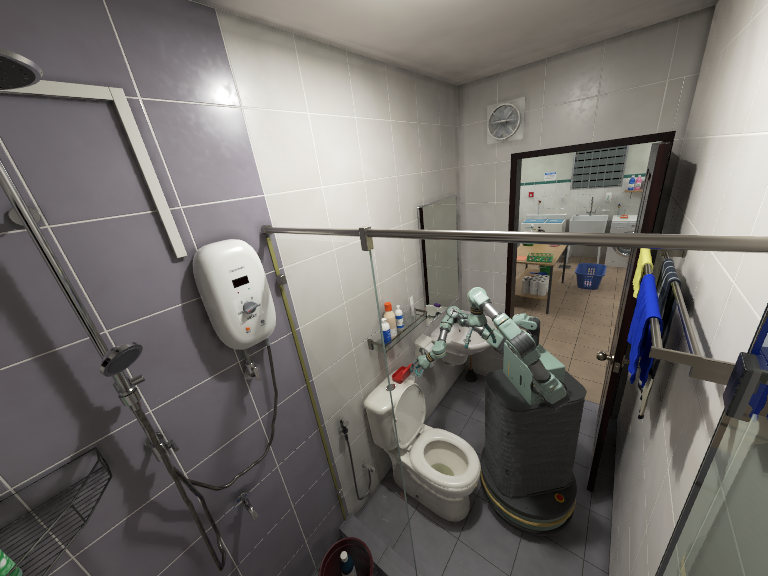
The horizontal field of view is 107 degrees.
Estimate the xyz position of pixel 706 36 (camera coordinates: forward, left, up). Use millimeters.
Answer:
(1412, -1600, 1248)

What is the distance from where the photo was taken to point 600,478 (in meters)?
1.94

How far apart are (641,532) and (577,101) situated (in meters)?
2.21

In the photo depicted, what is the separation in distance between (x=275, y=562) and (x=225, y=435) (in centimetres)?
84.4

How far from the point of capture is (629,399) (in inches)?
73.59

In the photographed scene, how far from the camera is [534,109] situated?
193.5 centimetres

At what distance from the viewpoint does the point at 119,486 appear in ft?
2.92

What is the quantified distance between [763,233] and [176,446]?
1564 mm

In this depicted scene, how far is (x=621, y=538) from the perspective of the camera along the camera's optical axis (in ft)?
4.41

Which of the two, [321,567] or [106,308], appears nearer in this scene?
[106,308]

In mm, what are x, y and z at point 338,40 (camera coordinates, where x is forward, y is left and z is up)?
(1227, 196, 1067)

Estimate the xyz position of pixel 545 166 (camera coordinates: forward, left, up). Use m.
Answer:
(5.782, -3.281, 2.468)

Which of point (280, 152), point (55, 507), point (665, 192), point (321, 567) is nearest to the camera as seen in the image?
point (55, 507)

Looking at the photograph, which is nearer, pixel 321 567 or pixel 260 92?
pixel 260 92

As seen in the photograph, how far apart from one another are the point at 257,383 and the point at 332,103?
4.244ft

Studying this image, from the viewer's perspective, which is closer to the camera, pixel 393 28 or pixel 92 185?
pixel 92 185

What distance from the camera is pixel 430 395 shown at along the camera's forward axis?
2.56m

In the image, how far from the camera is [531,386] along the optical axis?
138.8 cm

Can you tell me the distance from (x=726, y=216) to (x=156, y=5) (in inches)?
65.35

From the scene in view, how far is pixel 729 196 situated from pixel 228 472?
1.89 metres

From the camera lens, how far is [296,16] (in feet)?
3.33

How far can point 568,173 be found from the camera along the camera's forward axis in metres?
5.59

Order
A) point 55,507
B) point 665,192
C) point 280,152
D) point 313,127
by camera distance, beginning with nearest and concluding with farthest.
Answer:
point 55,507 < point 280,152 < point 313,127 < point 665,192
